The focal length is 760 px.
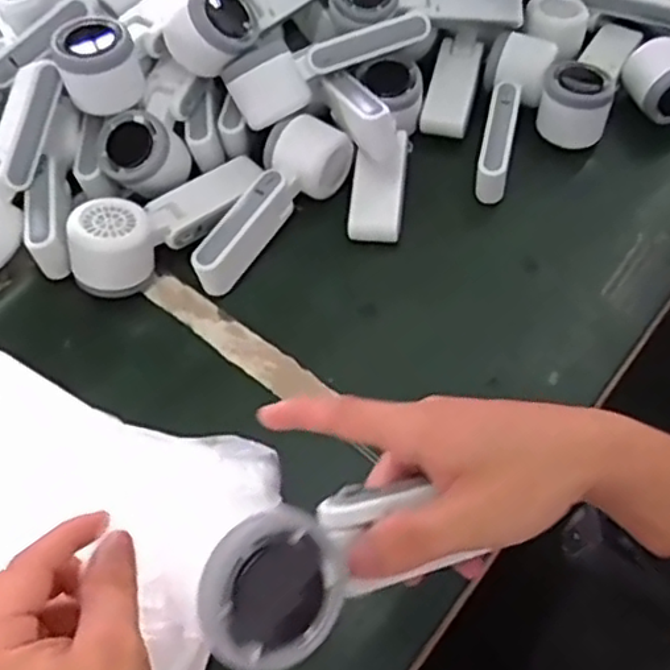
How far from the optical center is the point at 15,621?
12.11 inches

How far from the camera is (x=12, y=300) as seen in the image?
0.586m

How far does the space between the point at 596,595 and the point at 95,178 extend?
0.541 meters

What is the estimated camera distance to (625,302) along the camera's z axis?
1.825 ft

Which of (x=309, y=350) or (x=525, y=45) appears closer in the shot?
(x=309, y=350)

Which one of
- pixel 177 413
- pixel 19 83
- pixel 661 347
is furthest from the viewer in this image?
pixel 661 347

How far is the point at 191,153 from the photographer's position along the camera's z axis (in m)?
0.631

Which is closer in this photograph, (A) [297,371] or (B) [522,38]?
(A) [297,371]

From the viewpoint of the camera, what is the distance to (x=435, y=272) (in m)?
0.589

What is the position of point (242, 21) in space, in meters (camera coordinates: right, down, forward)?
(-0.071, -0.239, 0.575)

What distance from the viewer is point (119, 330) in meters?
0.582

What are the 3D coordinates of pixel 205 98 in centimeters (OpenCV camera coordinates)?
(-10.8, -19.9, 63.9)

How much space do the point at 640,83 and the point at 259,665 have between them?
0.577 meters

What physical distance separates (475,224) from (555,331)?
0.373 feet

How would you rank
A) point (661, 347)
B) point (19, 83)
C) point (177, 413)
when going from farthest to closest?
point (661, 347) > point (19, 83) > point (177, 413)

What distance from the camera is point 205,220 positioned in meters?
0.599

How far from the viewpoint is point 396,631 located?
0.547m

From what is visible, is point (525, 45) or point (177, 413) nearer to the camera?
point (177, 413)

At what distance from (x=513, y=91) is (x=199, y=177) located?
0.270 metres

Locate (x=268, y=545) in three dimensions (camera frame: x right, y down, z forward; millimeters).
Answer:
(-25, 80, 296)

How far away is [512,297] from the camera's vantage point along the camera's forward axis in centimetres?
57.3

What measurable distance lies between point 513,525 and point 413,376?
0.761ft

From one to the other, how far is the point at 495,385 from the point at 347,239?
167 millimetres
